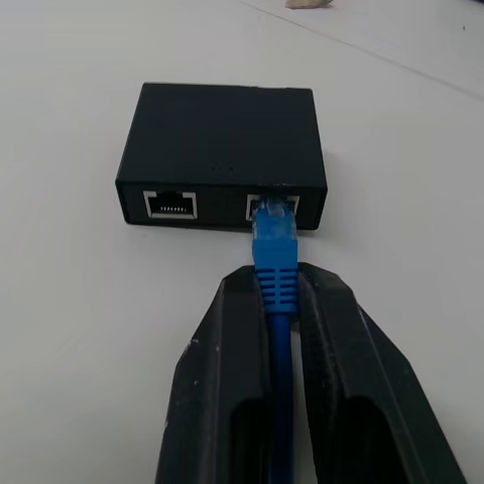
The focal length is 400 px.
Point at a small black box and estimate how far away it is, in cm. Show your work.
Position in the image: (212, 148)
Endpoints: (123, 153), (321, 159)
Span in pixels = sqrt((321 - 123)**2 + (159 - 153)**2) = 198 px
Real span ~ 5.5 cm
Depth = focal length * real span / span in pixels = 400 * 5.5 / 198 = 11.1 cm
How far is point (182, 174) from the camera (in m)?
0.104
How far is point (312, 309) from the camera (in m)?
0.073
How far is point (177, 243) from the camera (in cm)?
11.7
